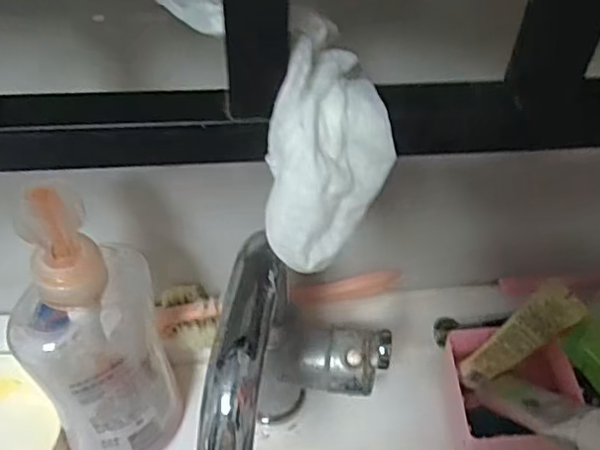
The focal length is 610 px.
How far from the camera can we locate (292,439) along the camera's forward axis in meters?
0.45

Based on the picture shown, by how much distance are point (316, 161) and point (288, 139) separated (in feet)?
0.04

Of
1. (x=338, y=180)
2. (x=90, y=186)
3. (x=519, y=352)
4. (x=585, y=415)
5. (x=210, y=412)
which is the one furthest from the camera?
(x=519, y=352)

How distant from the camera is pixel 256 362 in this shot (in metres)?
0.26

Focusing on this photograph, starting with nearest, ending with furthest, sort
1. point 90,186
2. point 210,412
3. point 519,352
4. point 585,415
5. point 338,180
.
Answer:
point 338,180, point 210,412, point 585,415, point 90,186, point 519,352

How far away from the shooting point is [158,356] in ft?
1.30

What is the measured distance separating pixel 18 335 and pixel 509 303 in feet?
1.13

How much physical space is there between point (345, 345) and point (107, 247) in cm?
16.2

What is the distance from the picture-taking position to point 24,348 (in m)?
0.32

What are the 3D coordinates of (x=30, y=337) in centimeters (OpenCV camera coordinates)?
(-14.2, 5.9, 32.5)

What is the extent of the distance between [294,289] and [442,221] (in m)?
0.13

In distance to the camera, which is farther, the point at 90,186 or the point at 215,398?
the point at 90,186

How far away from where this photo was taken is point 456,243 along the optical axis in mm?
487

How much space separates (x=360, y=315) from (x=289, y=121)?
295 mm

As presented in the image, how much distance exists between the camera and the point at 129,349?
0.36 metres

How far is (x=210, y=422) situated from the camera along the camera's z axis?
254 mm

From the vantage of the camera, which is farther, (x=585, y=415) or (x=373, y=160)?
(x=585, y=415)

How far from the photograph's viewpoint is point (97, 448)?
1.286 feet

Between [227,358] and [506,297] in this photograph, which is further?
[506,297]

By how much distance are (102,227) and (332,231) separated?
23.8 centimetres

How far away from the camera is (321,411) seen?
0.46 meters

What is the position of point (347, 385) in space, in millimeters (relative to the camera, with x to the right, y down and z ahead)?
(31, 105, 397)

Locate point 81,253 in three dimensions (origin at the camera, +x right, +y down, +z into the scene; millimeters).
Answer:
(-110, 14, 312)
